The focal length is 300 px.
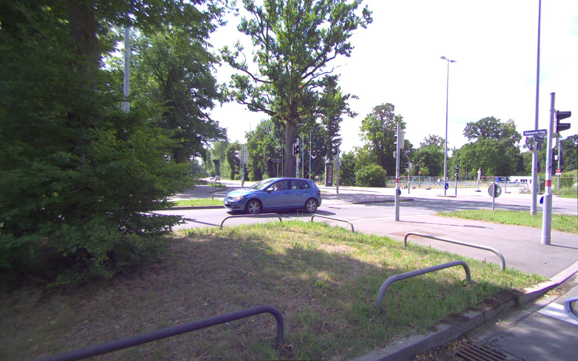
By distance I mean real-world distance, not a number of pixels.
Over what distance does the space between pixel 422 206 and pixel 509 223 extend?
5350 millimetres

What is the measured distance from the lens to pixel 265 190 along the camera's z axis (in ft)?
38.7

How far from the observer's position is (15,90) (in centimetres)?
354

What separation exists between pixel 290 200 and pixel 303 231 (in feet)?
16.1

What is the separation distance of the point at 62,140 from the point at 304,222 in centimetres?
589

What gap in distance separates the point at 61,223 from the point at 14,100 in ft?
6.17

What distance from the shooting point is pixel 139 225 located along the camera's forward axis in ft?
13.7

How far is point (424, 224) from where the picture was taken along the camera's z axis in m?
9.28

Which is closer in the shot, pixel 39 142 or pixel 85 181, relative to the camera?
pixel 85 181

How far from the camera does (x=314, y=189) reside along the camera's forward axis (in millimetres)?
12797

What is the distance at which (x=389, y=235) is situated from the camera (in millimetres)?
7501

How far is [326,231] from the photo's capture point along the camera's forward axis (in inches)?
292

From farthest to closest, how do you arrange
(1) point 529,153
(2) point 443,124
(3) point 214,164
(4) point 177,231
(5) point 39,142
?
(3) point 214,164 > (2) point 443,124 > (1) point 529,153 > (4) point 177,231 > (5) point 39,142

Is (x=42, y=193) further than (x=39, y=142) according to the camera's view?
No

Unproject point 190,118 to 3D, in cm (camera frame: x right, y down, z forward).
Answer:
(-1063, -656, 3127)

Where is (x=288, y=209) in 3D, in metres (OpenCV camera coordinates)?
(-0.13, 1.11, 12.76)

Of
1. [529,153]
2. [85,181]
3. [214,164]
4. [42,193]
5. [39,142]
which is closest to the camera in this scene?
[85,181]

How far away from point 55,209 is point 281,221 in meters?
5.73

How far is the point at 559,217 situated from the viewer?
10.5 metres

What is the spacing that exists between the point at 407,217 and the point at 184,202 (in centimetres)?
937

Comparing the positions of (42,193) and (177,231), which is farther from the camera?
(177,231)

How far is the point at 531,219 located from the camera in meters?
10.1

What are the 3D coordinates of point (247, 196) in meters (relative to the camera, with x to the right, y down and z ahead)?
(-1.75, 0.53, 11.72)
